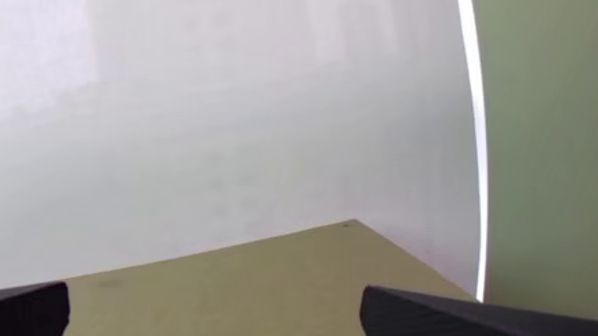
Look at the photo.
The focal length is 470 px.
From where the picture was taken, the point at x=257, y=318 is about 15 in away.
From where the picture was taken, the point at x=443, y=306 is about 3 in away.
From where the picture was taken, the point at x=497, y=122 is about 28 in away.
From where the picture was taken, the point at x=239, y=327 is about 15 in away.
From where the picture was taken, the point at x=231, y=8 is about 22 in away.
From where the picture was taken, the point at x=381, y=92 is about 25 in away.
